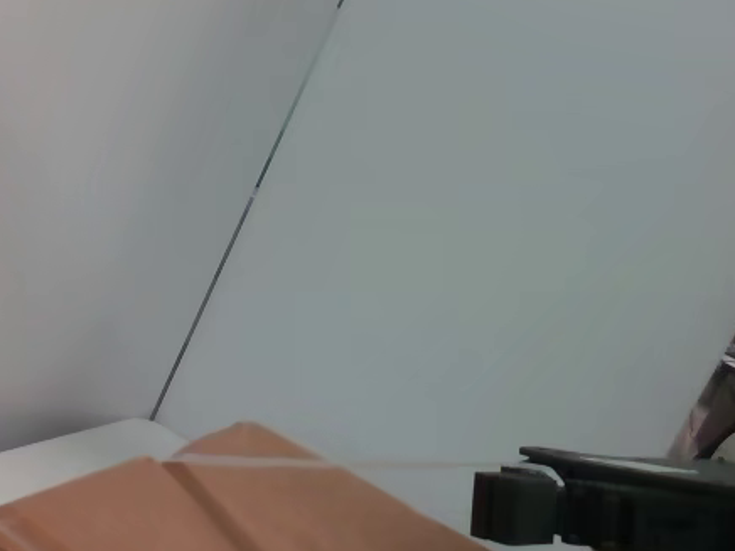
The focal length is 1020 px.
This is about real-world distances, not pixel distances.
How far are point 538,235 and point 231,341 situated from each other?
0.295 meters

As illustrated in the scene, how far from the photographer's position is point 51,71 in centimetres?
67.6

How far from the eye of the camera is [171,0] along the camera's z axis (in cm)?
72.3

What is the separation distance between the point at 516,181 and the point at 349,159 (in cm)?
14.5

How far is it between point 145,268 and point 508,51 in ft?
1.103

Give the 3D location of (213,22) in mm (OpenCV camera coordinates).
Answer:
(-115, -189, 764)

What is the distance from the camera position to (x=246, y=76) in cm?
81.7

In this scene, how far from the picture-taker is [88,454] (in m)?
0.833

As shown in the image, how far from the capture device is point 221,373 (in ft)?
2.981

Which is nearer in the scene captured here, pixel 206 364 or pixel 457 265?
pixel 457 265

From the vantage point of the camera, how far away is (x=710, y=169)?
28.08 inches

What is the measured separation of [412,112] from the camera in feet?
2.674

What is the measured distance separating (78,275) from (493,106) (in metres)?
0.342

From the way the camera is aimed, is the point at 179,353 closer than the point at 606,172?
No

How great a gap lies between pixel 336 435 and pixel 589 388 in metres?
0.219

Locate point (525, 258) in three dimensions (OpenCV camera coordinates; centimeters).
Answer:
(11.8, -1.3, 77.5)

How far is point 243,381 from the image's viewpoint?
899 millimetres

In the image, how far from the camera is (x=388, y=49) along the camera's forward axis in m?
0.822

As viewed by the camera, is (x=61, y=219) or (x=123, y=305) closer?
(x=61, y=219)

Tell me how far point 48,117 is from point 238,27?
0.563 ft

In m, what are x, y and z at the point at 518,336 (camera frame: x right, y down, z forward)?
(0.114, 0.046, 0.778)
